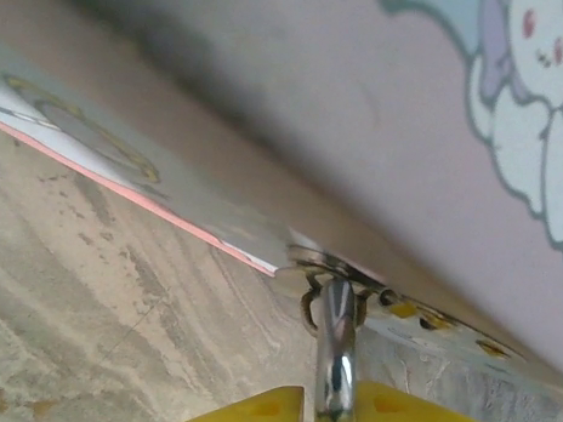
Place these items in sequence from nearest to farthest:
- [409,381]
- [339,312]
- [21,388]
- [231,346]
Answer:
[339,312]
[21,388]
[231,346]
[409,381]

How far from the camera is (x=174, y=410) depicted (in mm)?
115

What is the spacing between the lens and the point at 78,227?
0.097m

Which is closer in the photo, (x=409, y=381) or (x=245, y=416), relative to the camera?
(x=245, y=416)

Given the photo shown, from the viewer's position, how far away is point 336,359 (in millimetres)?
68

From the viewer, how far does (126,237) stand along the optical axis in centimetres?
10.3

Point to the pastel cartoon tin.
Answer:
[431,84]

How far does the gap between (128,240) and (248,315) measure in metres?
0.038

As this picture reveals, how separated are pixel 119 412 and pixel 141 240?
0.039 m

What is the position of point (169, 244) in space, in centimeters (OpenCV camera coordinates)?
(-2.5, 0.8, 10.9)

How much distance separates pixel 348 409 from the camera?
0.219 feet

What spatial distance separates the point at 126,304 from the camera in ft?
0.344

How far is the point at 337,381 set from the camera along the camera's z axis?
0.067 meters

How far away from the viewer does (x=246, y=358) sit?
0.126m

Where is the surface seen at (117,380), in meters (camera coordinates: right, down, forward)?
(-0.036, 0.037, 0.106)

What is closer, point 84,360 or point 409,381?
point 84,360

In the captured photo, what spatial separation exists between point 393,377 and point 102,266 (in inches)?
4.43

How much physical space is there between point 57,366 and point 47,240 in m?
0.026
